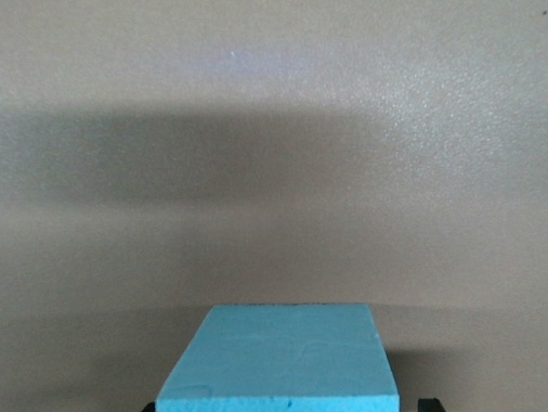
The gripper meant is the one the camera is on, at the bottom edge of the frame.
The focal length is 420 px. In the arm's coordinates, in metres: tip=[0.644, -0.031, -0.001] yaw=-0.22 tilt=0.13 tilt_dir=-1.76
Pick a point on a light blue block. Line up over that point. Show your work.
Light blue block: pixel (278, 407)
Where the gripper would land: (295, 398)
Gap right in the image ≈ 0.000 m
Gap up in the image ≈ 0.038 m, after correcting for the viewing angle (in raw pixels, the point is below the landing spot)
Image right, in the arm's axes = (cos(yaw), sin(yaw)) = (cos(-0.22), sin(-0.22)) = (0.976, -0.218)
Image up, in the arm's axes = (-sin(yaw), cos(yaw)) = (0.218, 0.976)
Move = gap right * image right + gap up * image up = 0.000 * (0.976, -0.218) + 0.038 * (0.218, 0.976) = (0.008, 0.037) m
New position = tip + move = (0.644, -0.031) + (0.008, 0.037) = (0.652, 0.006) m
Distance to move = sqrt(0.008^2 + 0.037^2) = 0.038 m
Lined up before moving (within 0.02 m)? 0.038 >= 0.02, so no
